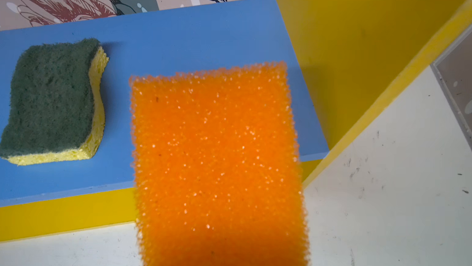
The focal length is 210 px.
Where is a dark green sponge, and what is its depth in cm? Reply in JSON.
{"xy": [51, 96], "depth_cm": 17.1}
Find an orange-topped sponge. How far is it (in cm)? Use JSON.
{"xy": [220, 222], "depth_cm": 7.9}
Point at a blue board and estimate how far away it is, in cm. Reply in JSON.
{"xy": [233, 34], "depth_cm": 22.7}
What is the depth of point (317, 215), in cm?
29.2
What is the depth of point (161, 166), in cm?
8.3
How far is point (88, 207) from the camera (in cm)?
29.3
